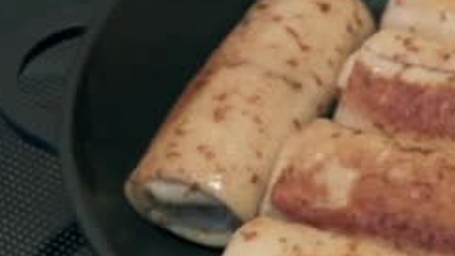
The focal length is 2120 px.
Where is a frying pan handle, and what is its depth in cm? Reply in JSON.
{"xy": [14, 68], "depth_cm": 68.9}
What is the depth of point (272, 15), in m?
0.74
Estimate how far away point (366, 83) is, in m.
0.73
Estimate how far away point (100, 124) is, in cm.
70.0
